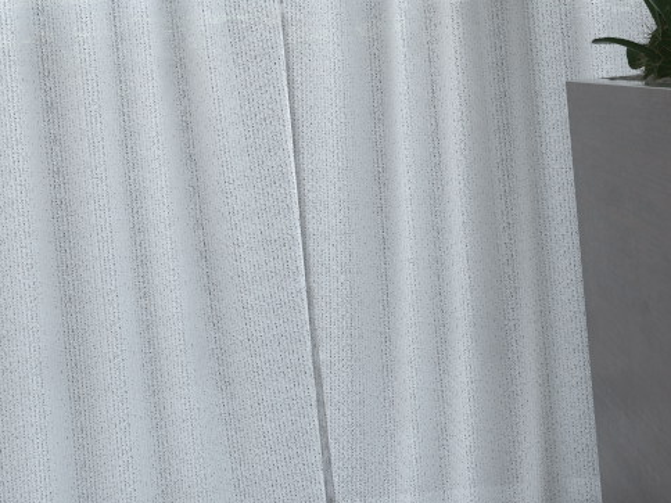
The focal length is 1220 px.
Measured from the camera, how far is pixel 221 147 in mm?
2289

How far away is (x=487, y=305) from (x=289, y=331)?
37cm

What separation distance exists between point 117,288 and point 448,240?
0.63 meters

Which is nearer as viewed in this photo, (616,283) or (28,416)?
(616,283)

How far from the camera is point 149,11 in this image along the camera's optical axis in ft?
7.38

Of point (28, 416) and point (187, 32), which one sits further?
point (28, 416)

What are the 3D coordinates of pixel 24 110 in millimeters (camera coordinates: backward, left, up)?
(-2275, 583, 263)

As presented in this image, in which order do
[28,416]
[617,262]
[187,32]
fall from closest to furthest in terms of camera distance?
[617,262] < [187,32] < [28,416]

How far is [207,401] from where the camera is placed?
2333mm

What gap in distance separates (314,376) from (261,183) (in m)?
0.37

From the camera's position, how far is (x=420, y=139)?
7.47 ft

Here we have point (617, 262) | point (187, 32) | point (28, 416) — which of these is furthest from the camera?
point (28, 416)

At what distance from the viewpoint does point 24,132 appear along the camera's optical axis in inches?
90.0

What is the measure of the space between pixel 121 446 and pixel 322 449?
14.9 inches

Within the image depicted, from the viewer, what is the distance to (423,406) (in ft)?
7.76

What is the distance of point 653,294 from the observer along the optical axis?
1241mm

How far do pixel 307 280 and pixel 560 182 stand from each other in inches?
19.9

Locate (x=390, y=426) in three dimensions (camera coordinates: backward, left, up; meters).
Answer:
(-2.32, -0.10, -0.32)

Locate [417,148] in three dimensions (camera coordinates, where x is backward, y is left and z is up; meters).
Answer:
(-2.29, -0.15, 0.19)

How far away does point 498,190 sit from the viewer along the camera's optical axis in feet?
7.42

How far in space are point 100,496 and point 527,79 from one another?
1.11 metres

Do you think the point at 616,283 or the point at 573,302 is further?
the point at 573,302

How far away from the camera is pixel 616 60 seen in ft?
7.45
